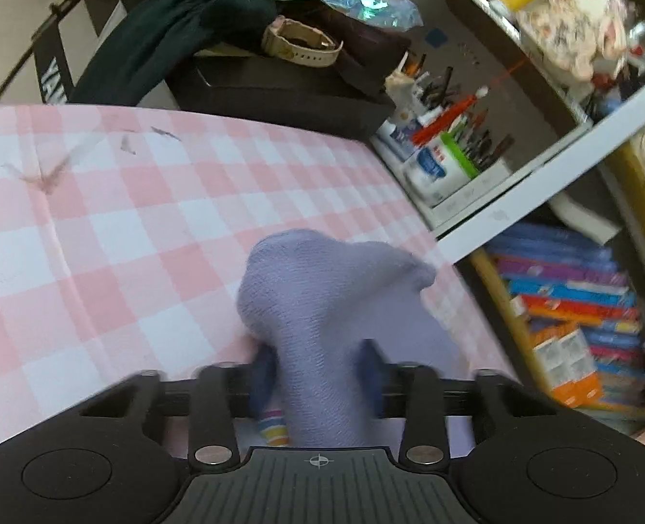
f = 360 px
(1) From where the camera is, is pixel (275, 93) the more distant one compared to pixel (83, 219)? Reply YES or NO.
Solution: YES.
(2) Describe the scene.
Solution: A black gripper reaches toward a soft lavender knitted item lying on a table with a checked cover. Behind it are a dark item with a wristwatch on top and a shelf unit holding pens, containers and a stack of colorful books or boxes.
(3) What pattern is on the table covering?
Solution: Pink and white checks
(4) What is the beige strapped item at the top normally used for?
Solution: Telling the time
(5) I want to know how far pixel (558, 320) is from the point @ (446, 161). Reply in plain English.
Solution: I'd say 319 millimeters.
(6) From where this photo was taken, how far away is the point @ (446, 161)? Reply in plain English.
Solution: Somewhere near 520 millimeters.
